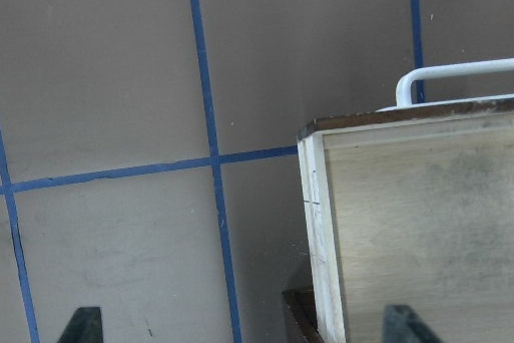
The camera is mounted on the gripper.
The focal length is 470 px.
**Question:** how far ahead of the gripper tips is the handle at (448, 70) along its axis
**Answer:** about 25.3 cm

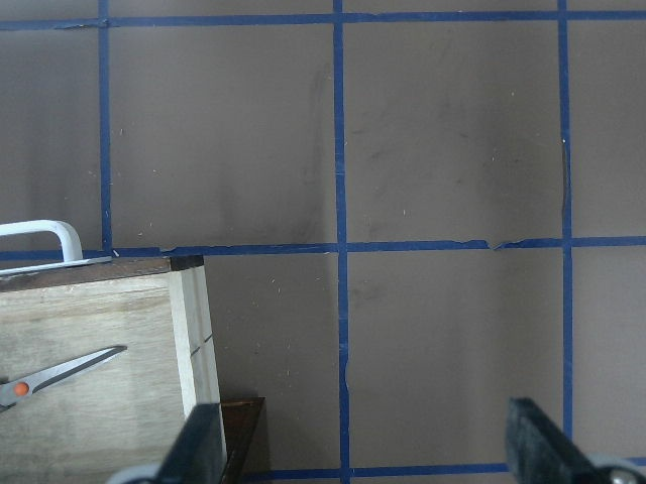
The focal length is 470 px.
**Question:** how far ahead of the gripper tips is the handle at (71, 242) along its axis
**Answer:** about 19.8 cm

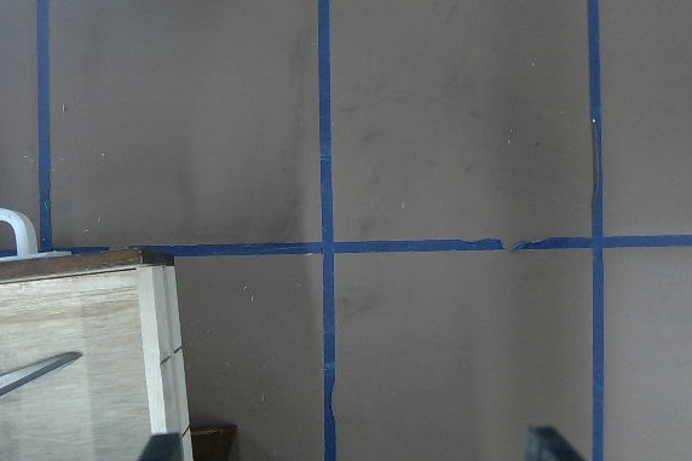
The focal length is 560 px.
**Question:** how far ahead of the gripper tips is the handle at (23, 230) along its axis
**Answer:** about 27.2 cm

